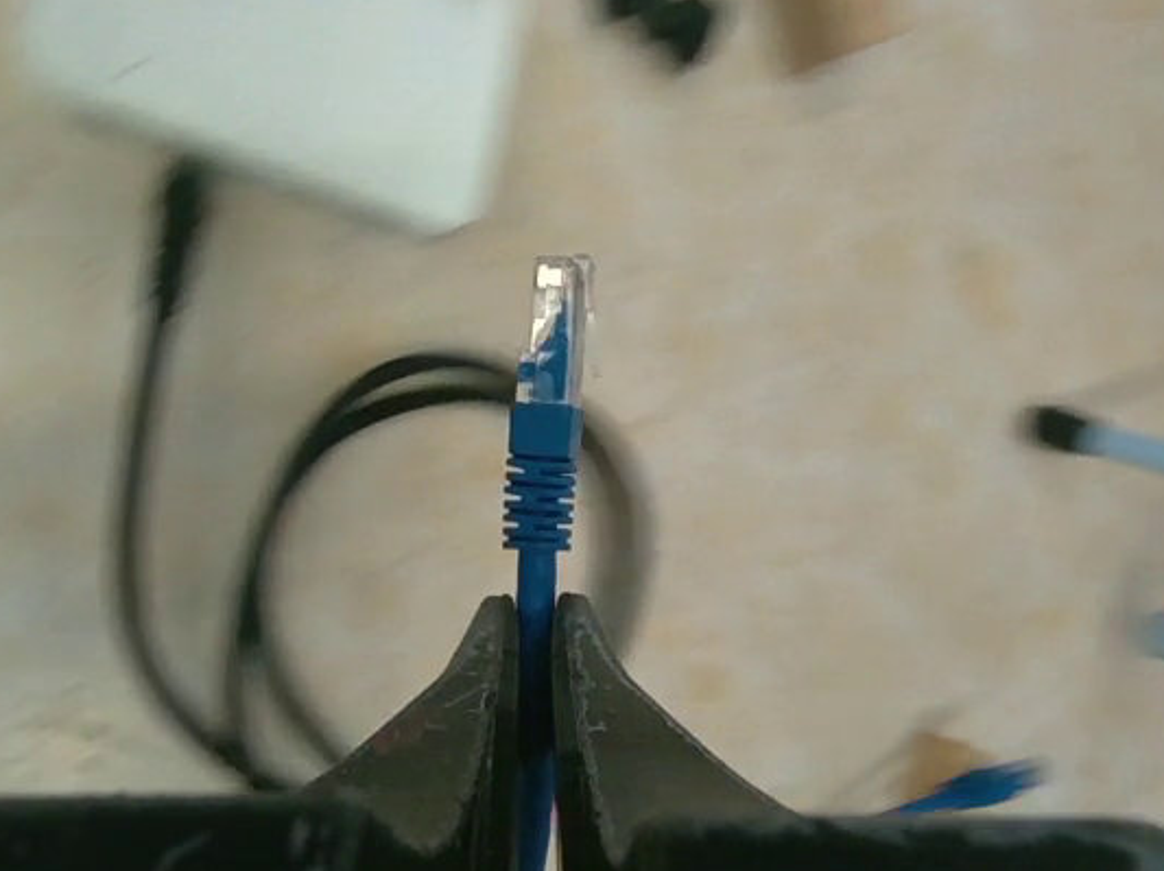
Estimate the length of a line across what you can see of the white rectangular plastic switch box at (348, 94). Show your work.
True size ≈ 10.2 cm
Endpoints: (57, 94), (512, 94)
Apparent size = 512 - 57 = 455 px
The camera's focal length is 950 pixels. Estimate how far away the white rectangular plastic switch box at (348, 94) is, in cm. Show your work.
Distance from the camera = focal length * true size / apparent size = 950 * 10.2 / 455 = 21.3 cm
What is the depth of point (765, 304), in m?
0.321
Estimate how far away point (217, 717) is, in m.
0.230
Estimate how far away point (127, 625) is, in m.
0.217
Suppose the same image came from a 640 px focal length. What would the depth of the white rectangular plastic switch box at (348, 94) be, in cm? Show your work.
Distance from the camera = focal length * true size / apparent size = 640 * 10.2 / 455 = 14.3 cm
